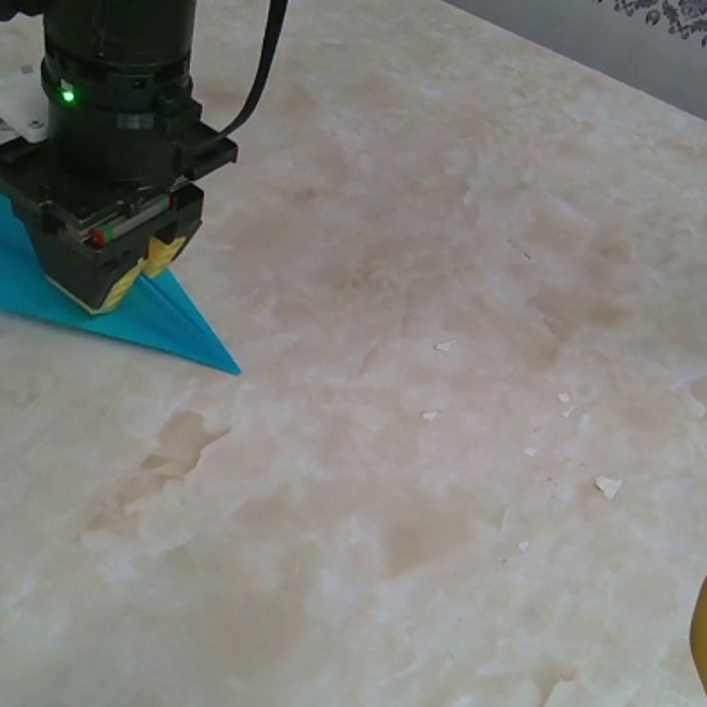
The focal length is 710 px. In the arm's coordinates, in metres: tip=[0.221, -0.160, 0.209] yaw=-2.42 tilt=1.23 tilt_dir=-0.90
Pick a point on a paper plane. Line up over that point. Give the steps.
Paper plane: at (183, 326)
Spot straight below the gripper: below the picture
Error right in the picture: about -0.055 m
Error up in the picture: about 0.221 m
Picture right, in the arm's axes = (cos(yaw), sin(yaw)) = (cos(-2.42), sin(-2.42)) = (-0.751, -0.661)
Picture up, in the arm's axes = (-sin(yaw), cos(yaw)) = (0.661, -0.751)
Move = error right * picture right + error up * picture up = -0.055 * (-0.751, -0.661) + 0.221 * (0.661, -0.751) = (0.187, -0.130) m
Target = tip + move = (0.221, -0.160) + (0.187, -0.130) = (0.408, -0.290) m
Length of the move = sqrt(0.187^2 + (-0.130)^2) = 0.228 m
Lined up to begin with (within 0.02 m)? 0.228 >= 0.02, so no
